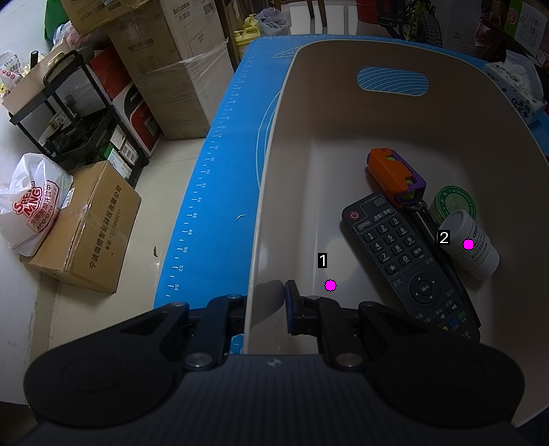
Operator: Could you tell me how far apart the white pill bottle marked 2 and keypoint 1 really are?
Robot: approx. 4.8 inches
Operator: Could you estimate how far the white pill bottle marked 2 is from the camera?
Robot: approx. 6.2 inches
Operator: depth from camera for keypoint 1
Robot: approx. 8.2 inches
